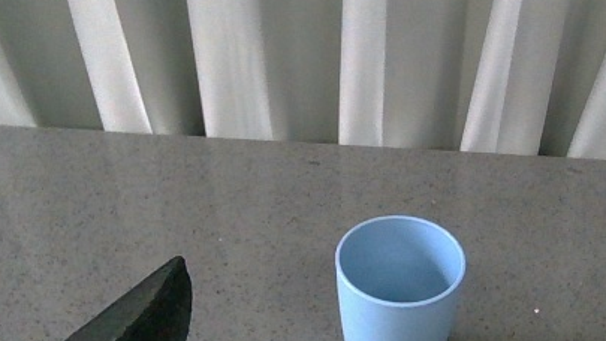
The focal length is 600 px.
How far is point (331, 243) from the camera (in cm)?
52.9
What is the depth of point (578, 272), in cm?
50.1
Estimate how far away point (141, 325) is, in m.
0.081
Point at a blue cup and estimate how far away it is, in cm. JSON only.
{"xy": [400, 263], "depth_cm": 40.9}
